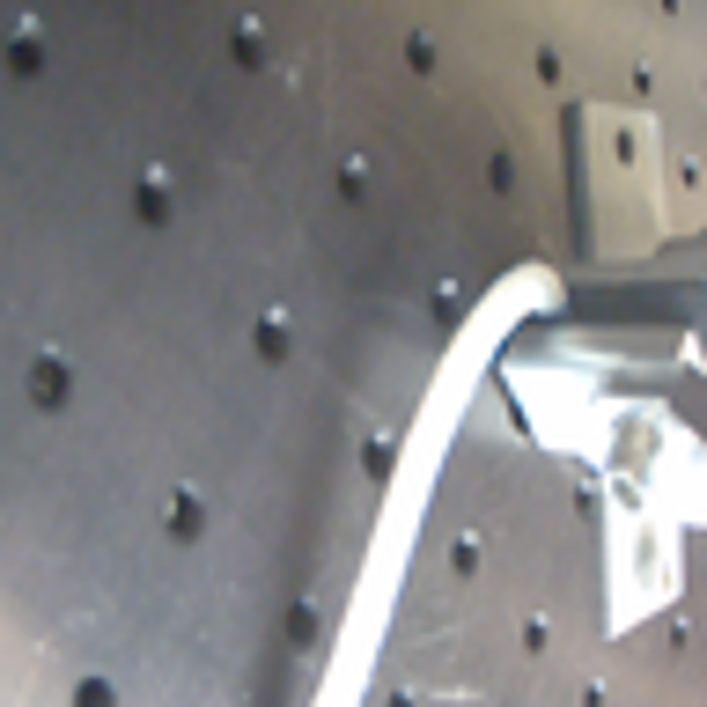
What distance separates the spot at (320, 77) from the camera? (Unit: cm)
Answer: It's about 12.5cm away.
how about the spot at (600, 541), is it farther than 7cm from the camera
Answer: yes
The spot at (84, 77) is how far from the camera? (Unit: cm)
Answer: Maybe 10.4cm.
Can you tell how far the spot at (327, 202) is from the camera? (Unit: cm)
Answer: I'd estimate 12.6cm.
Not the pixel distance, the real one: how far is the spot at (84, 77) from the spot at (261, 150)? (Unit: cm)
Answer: About 2.9cm.
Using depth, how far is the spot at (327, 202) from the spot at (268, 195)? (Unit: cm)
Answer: Looks like 1.1cm.
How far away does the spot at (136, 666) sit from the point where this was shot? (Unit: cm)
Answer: 10.6cm.
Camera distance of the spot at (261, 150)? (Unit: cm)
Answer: I'd estimate 11.9cm.
